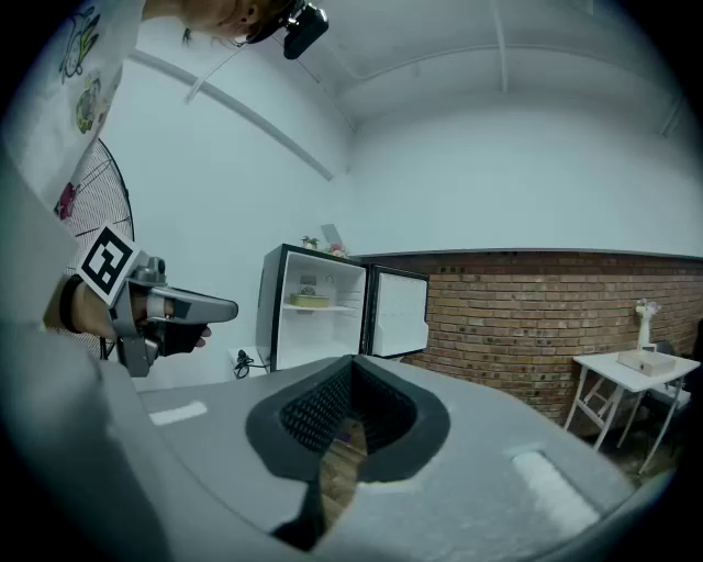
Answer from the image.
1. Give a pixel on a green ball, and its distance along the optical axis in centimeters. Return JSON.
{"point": null, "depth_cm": null}
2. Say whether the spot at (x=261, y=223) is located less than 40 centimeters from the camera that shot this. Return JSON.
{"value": false}
